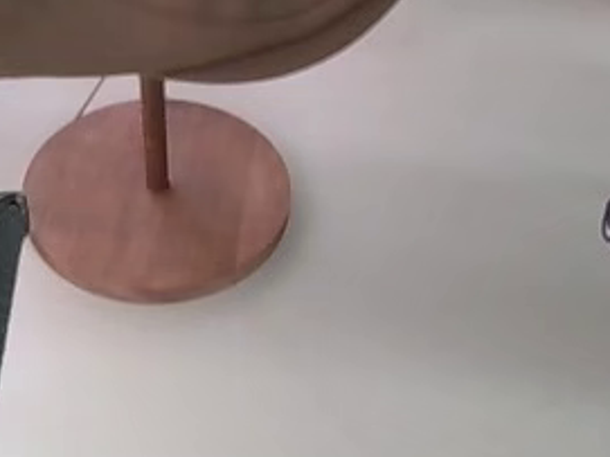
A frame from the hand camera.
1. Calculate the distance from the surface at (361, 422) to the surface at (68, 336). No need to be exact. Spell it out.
thirteen centimetres
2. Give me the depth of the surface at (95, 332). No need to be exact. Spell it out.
forty centimetres
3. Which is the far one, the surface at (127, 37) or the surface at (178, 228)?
the surface at (178, 228)
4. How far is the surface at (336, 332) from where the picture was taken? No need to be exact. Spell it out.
forty-one centimetres
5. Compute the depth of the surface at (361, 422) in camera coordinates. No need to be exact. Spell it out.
thirty-eight centimetres
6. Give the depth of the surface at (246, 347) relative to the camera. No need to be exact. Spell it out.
forty centimetres
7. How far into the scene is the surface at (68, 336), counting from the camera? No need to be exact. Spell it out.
forty centimetres
